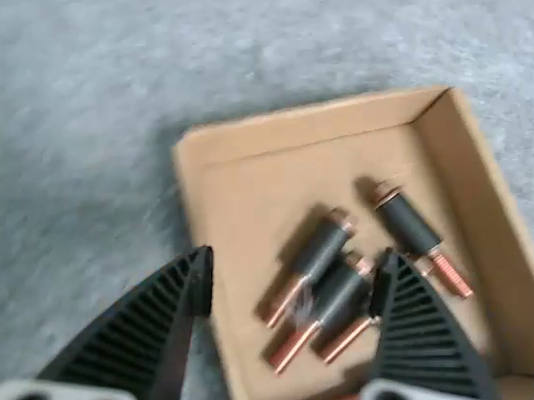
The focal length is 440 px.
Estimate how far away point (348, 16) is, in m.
0.289
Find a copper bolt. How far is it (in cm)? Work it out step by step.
Position in the image: (301, 336)
Endpoints: (273, 367), (315, 321)
Apparent span = sqrt((315 - 273)^2 + (367 - 321)^2) = 62 px
Real span: about 2.9 cm
Distance = focal length * real span / apparent span = 440 * 2.9 / 62 = 20.6 cm
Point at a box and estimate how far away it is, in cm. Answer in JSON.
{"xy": [259, 176], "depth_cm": 24.7}
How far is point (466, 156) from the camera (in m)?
0.227
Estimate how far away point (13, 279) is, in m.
0.223
